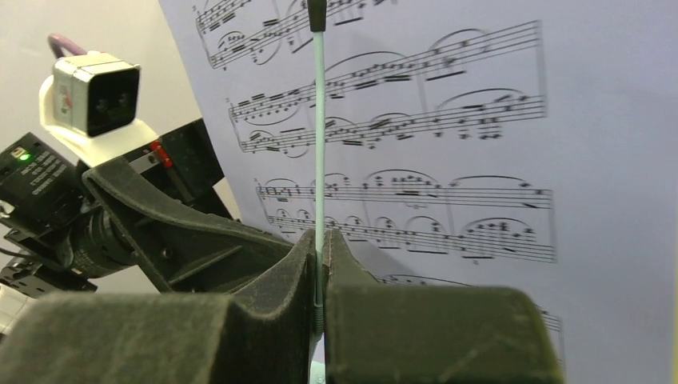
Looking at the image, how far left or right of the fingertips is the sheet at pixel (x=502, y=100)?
Right: 56 mm.

